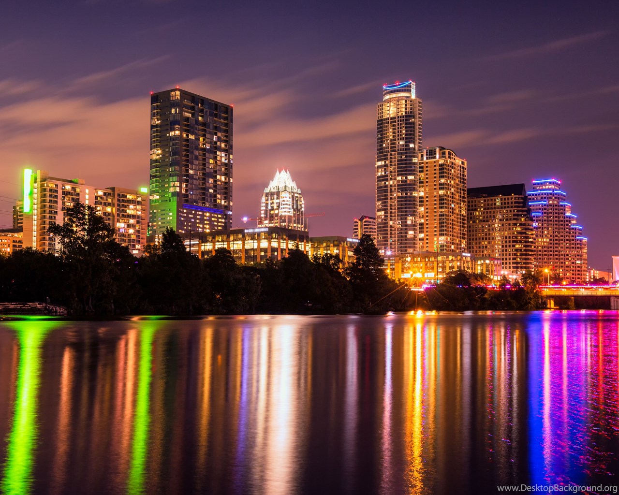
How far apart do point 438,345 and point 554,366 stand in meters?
13.5

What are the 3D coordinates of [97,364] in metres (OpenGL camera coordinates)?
(-10.44, -5.78, -30.33)

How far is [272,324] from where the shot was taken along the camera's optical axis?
76625 mm

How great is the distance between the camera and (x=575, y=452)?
1418 cm

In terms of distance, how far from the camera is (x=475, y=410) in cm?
1903

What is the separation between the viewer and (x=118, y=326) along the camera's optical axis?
218 feet

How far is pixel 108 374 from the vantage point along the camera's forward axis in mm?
26531

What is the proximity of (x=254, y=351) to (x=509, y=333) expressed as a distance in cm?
3289

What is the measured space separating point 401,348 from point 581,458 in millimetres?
28912

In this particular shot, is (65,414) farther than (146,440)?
Yes

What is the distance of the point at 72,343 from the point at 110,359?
11499 mm

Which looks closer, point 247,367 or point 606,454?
point 606,454

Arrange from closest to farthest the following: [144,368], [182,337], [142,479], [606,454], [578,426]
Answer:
[142,479], [606,454], [578,426], [144,368], [182,337]

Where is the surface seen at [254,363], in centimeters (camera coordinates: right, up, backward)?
(-281, -593, -3152)

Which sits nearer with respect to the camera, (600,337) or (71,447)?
(71,447)

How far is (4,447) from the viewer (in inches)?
552

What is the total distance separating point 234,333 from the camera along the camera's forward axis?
56.6 m

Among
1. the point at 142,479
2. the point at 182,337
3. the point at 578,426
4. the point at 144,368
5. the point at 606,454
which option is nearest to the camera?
the point at 142,479

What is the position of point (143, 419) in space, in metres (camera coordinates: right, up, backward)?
(-4.63, -4.82, -17.20)

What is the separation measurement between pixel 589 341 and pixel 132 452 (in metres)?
46.3

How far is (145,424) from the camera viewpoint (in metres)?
16.6

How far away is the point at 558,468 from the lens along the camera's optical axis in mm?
12906

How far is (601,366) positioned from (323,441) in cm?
2262
